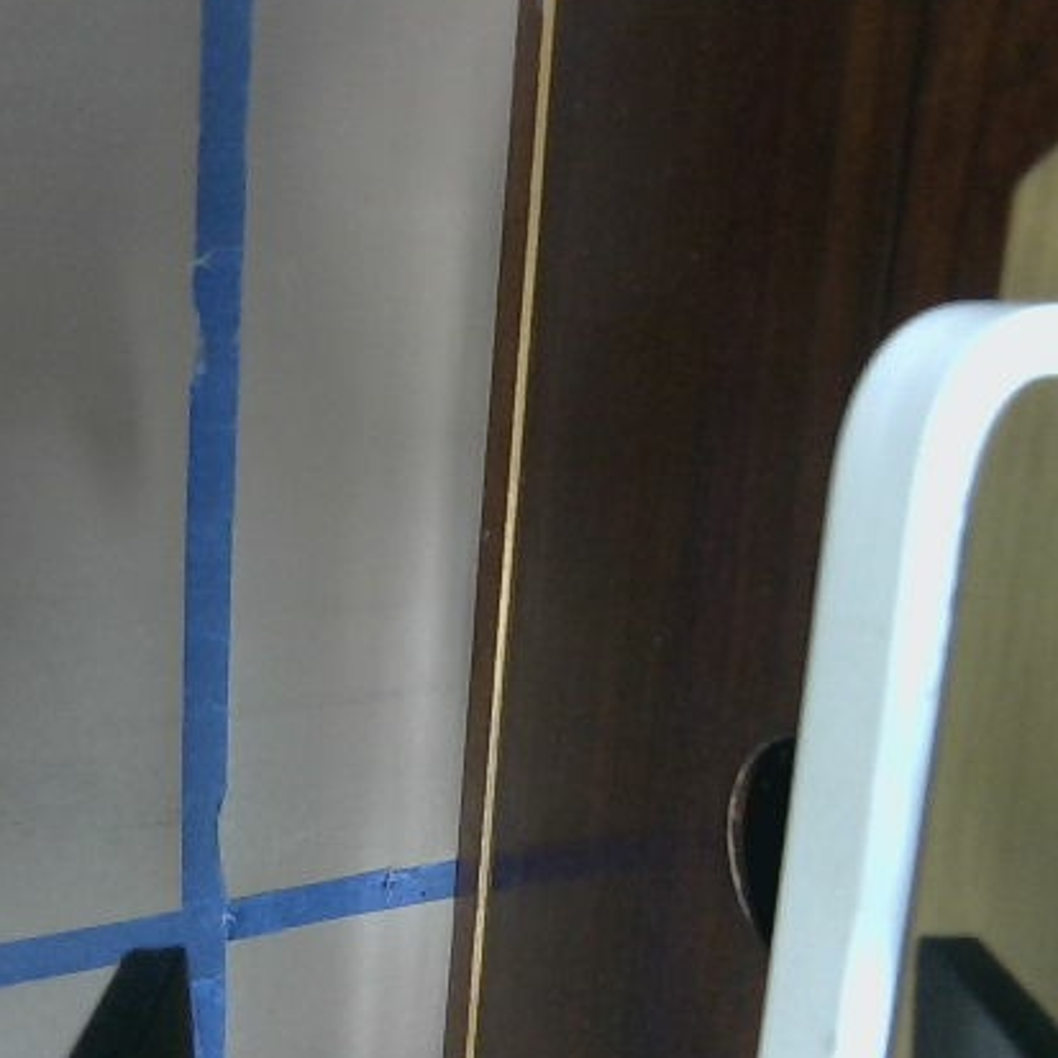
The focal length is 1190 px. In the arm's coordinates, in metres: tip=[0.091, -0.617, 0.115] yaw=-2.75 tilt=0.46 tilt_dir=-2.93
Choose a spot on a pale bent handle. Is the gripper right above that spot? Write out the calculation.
Pale bent handle: pixel (933, 395)
Going straight down, the gripper lands at: (273, 711)
Offset right in the picture ≈ 0.023 m
Offset up in the picture ≈ 0.078 m
Picture right, in the arm's axes = (cos(yaw), sin(yaw)) = (cos(-2.75), sin(-2.75)) = (-0.924, -0.382)
Picture up, in the arm's axes = (-sin(yaw), cos(yaw)) = (0.382, -0.924)
Move = offset right * picture right + offset up * picture up = 0.023 * (-0.924, -0.382) + 0.078 * (0.382, -0.924) = (0.009, -0.081) m
Goal = tip + move = (0.091, -0.617) + (0.009, -0.081) = (0.100, -0.698) m
Distance to move = sqrt(0.009^2 + (-0.081)^2) = 0.081 m
Lined up (within 0.02 m)? 0.081 >= 0.02, so no
